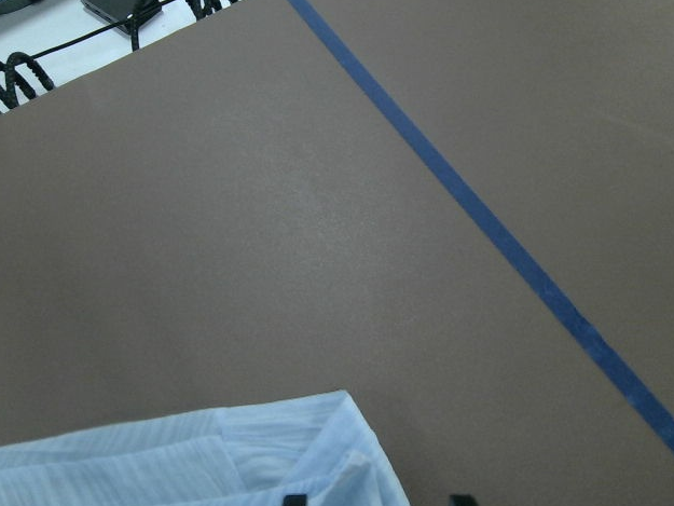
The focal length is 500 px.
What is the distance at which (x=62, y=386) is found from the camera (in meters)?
0.220

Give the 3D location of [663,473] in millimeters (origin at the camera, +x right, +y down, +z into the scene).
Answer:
(124, 83, 188)

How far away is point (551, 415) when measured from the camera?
7.88 inches

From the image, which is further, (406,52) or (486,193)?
(406,52)

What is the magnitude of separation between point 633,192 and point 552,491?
0.145 metres

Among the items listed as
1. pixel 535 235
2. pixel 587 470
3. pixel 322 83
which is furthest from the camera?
pixel 322 83

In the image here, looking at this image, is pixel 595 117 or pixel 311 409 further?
pixel 595 117

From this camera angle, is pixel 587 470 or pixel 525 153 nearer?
pixel 587 470

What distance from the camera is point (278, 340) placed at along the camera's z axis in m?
0.222

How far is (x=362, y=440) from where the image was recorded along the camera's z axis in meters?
0.190

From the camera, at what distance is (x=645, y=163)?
9.78 inches

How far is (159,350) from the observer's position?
0.224 metres

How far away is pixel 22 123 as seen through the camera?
291 mm

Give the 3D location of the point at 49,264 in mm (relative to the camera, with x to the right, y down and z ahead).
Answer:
(-144, 6, 248)

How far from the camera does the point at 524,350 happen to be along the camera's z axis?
212 millimetres

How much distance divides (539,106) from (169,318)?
22.0 centimetres

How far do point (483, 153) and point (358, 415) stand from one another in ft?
0.484

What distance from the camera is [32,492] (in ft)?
0.657

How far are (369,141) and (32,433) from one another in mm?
208

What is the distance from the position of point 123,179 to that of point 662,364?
0.271 m

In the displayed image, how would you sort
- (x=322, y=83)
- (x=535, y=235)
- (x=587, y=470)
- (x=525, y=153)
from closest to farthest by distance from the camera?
(x=587, y=470) < (x=535, y=235) < (x=525, y=153) < (x=322, y=83)

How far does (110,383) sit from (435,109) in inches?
8.34

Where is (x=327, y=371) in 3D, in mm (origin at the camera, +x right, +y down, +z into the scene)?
(-4, 51, 214)
